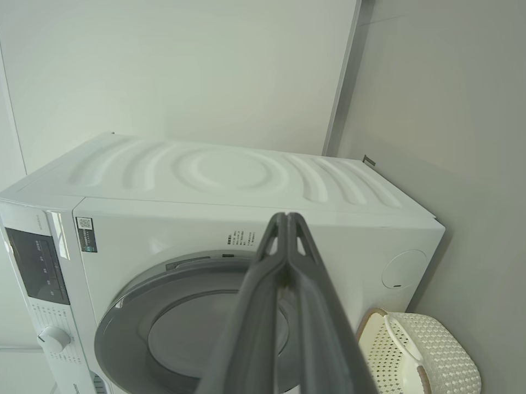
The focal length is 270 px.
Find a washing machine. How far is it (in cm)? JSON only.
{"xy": [132, 220], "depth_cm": 41.8}
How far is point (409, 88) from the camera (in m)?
0.744
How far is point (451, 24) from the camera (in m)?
0.616
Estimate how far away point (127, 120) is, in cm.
92.0
